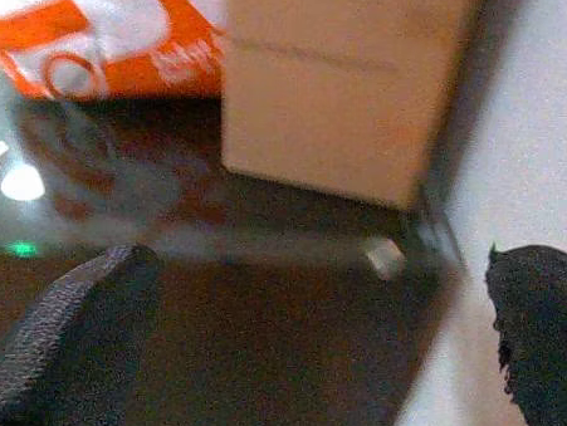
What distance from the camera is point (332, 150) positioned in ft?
1.312

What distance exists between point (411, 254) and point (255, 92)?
17.2 cm

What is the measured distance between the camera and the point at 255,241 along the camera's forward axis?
0.386m

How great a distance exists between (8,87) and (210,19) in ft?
0.844

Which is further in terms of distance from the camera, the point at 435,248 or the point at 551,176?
the point at 435,248

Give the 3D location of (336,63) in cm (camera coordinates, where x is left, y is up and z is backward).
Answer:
(-3.7, 10.5, -35.4)

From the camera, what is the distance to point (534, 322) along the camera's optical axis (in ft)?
0.282

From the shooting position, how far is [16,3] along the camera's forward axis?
463mm

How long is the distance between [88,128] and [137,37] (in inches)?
4.00

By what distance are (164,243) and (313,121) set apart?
0.147m

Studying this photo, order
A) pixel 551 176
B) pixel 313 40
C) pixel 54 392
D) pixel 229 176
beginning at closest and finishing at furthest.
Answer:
pixel 54 392 < pixel 551 176 < pixel 313 40 < pixel 229 176

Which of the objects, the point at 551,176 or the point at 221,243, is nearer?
the point at 551,176

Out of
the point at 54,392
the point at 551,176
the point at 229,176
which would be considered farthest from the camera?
the point at 229,176

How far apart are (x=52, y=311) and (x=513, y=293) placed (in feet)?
0.258

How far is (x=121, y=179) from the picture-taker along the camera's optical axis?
0.440 metres

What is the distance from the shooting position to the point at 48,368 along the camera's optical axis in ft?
0.204

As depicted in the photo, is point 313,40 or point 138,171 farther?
point 138,171

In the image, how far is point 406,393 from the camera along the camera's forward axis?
19.66 inches

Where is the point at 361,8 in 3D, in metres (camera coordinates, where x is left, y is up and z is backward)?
(-0.051, 0.132, -0.327)

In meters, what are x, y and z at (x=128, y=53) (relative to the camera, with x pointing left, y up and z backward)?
(0.147, 0.152, -0.482)

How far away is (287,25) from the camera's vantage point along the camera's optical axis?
34.9 cm

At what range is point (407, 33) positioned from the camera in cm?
32.9

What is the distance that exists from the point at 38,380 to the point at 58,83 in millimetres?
507
